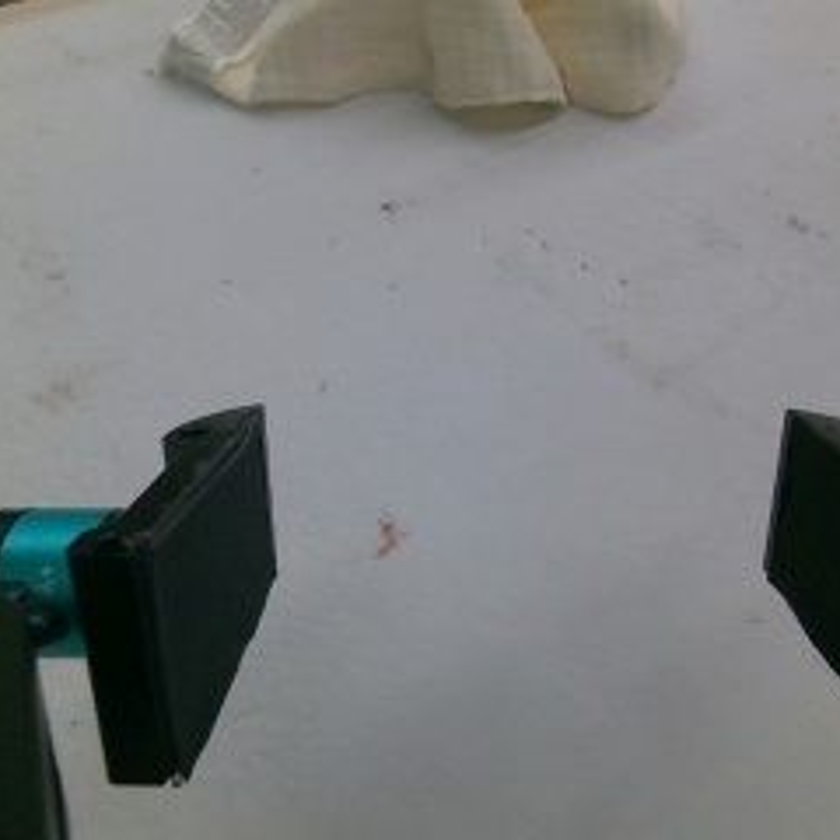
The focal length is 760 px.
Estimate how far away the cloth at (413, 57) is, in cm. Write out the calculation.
Real span ≈ 22.3 cm
Opposite edges: (162, 57), (680, 57)
Apparent span = 680 - 162 = 518 px
Distance = focal length · real span / apparent span = 760 · 22.3 / 518 = 32.7 cm
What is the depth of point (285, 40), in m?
0.31
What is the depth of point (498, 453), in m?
0.20
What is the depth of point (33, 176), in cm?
28.8
